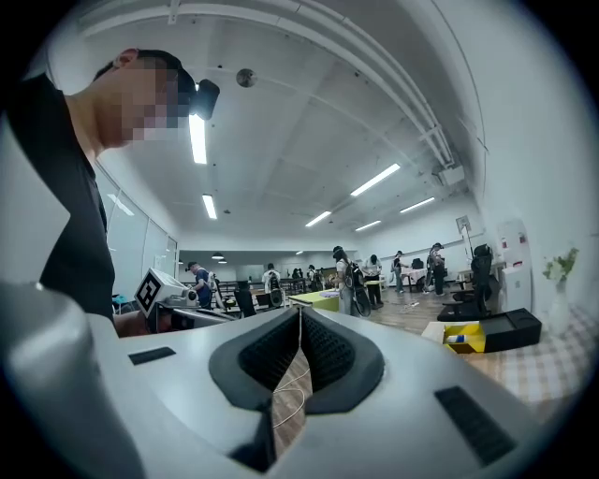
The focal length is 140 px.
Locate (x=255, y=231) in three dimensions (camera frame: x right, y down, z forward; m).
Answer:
(-1.659, -0.278, 5.213)

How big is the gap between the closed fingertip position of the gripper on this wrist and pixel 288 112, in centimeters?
299.7

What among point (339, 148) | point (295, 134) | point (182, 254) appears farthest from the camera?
point (182, 254)

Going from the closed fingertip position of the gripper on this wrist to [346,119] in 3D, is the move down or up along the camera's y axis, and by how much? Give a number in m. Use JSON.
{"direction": "up", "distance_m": 2.313}

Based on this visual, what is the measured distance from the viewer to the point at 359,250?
23.435 feet

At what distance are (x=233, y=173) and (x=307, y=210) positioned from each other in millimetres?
3001

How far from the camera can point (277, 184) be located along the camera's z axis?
3916mm

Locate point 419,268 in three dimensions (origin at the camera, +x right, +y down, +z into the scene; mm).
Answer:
(4895, 1192, 4698)

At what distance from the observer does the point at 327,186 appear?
412.8 centimetres

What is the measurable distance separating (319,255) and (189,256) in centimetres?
586.9

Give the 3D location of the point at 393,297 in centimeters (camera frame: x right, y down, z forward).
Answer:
(313.0, 197.7, 402.1)

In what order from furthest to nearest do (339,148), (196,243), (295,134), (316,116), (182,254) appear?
(182,254)
(196,243)
(339,148)
(295,134)
(316,116)

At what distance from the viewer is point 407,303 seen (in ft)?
10.207

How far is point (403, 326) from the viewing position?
198.9 centimetres

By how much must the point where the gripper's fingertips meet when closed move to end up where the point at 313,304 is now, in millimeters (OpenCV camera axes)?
(211, 957, 1945)

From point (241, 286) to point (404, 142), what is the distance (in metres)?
4.352

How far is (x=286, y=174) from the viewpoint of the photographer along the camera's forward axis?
3.567 m

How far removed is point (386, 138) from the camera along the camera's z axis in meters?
1.789

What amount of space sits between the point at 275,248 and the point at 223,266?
2.760 meters

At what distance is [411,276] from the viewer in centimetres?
403.3

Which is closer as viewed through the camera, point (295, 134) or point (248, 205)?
point (295, 134)

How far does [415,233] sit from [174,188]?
28.038 feet

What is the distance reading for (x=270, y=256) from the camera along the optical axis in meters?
5.877

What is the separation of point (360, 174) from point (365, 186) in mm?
1104

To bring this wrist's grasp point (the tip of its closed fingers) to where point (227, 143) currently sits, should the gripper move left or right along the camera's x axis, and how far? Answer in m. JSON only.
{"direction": "left", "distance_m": 1.487}

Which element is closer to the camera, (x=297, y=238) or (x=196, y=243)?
(x=196, y=243)
